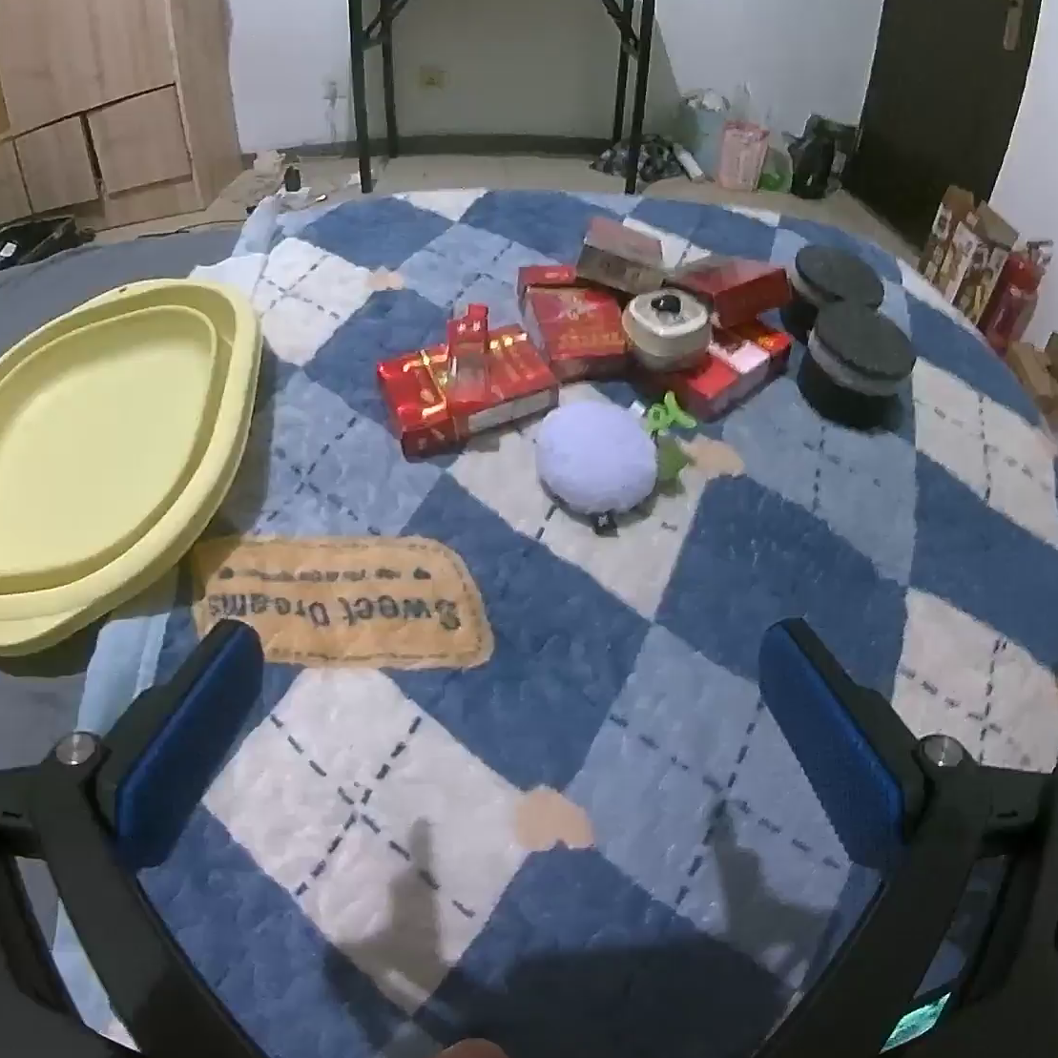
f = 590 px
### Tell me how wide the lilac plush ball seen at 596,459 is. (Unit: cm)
Best guess: 5.7 centimeters.

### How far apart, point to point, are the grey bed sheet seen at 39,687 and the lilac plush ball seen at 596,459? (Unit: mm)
Roughly 301 millimeters in a straight line.

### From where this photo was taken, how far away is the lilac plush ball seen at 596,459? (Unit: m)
I'd say 0.275 meters.

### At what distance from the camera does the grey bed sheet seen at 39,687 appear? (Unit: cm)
It's roughly 20.2 centimeters from the lens.

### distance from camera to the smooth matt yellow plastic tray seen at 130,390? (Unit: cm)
That's 33.4 centimeters.

